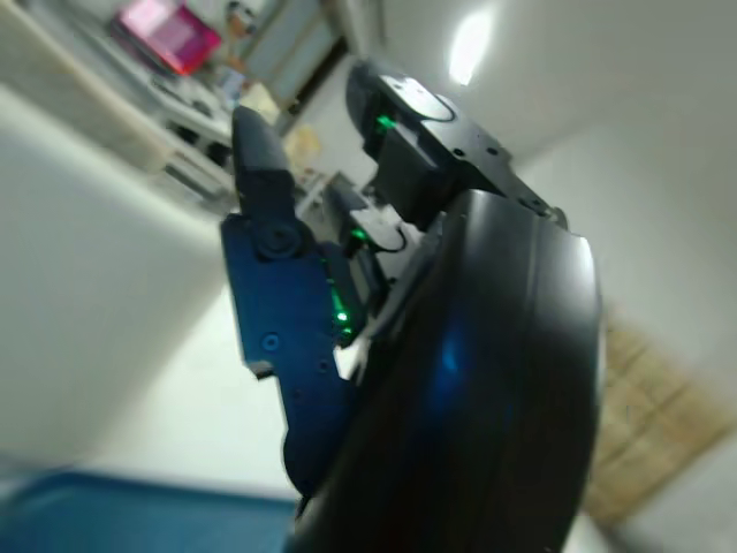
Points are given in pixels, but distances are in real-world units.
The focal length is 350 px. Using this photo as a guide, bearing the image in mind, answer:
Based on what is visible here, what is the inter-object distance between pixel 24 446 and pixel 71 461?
0.044 meters

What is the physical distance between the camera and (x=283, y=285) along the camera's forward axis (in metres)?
0.077

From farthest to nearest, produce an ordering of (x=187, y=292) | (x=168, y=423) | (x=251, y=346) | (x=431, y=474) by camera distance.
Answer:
(x=168, y=423), (x=187, y=292), (x=251, y=346), (x=431, y=474)

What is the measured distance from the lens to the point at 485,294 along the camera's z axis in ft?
0.188

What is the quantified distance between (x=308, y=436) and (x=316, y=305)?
0.026 m

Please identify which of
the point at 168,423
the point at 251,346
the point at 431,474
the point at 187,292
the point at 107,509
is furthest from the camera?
the point at 168,423

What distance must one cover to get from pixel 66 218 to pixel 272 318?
0.092m

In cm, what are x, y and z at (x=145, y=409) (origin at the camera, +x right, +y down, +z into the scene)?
(-17.1, 11.0, 27.6)

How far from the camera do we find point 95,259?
0.396ft

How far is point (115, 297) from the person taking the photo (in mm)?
129

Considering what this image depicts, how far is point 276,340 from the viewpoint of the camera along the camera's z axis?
7.3 centimetres

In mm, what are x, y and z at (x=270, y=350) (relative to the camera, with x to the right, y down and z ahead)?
(-18, 16, 72)

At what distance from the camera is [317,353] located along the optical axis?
0.239 feet

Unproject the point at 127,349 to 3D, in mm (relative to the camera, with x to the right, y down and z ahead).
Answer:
(-98, 33, 146)

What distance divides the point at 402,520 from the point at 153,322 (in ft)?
0.436

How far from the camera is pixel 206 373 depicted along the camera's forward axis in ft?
1.224

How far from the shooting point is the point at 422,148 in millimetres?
96

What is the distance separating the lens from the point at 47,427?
0.516ft

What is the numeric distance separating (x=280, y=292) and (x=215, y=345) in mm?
394

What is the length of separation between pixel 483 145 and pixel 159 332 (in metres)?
0.146

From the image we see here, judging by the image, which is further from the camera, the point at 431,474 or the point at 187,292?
the point at 187,292

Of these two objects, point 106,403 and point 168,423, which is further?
point 168,423

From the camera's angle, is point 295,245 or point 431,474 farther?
point 295,245
